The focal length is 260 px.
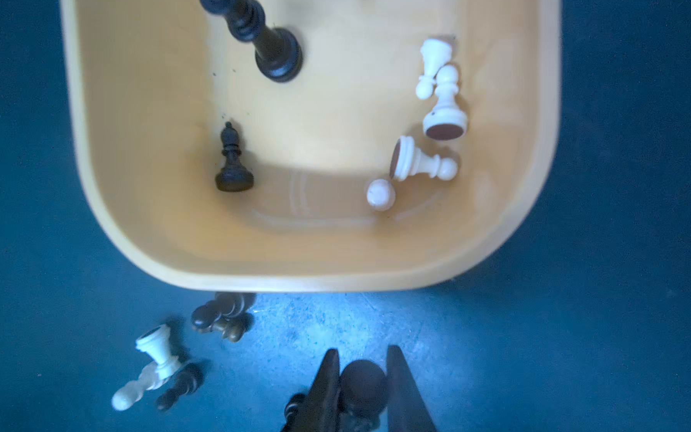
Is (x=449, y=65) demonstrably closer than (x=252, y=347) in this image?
Yes

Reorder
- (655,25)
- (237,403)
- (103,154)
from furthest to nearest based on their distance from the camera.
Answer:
(237,403) > (655,25) > (103,154)

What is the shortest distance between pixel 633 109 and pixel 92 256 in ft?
1.102

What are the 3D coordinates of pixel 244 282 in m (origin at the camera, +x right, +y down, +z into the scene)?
(-0.035, 0.021, 0.091)

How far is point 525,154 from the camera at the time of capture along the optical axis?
77 millimetres

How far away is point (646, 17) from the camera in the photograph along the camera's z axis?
0.405ft

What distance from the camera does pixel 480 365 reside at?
144 millimetres

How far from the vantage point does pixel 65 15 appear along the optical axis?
9.6 cm

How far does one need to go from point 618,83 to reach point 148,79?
22.7cm

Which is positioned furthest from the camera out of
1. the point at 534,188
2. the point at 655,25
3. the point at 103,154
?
the point at 655,25

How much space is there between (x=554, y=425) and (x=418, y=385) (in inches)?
2.96

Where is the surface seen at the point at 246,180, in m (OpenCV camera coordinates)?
(-0.055, -0.018, 0.147)

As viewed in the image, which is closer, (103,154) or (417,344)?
(103,154)

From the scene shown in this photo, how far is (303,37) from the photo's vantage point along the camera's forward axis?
0.490 ft

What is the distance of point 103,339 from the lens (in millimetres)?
188

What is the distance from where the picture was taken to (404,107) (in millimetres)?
143

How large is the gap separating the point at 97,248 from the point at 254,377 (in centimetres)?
13.8

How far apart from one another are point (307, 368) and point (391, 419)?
0.104m

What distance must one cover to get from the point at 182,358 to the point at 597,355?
0.816 ft

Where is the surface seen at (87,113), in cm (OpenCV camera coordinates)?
(-9.4, -3.5, 9.8)

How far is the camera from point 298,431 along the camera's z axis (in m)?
0.060

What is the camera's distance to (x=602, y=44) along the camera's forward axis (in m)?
0.127
